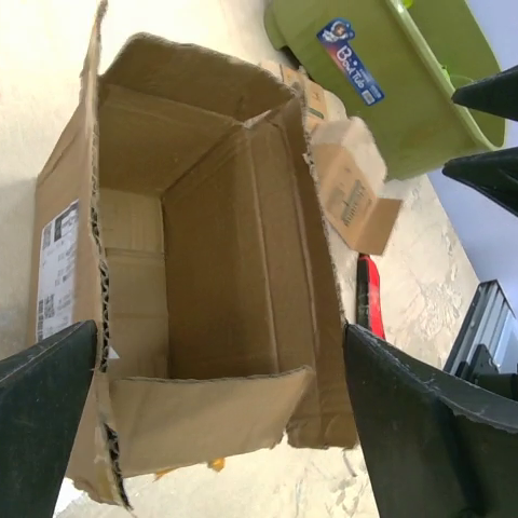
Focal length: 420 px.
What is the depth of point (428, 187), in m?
0.80
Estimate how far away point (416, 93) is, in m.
0.53
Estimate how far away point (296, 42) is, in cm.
56.1
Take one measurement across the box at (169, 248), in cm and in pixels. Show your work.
Physical span ≈ 22.6 cm
Endpoints: (131, 38), (209, 460)
Apparent span = √((209 − 131)² + (460 − 38)²) = 429 px
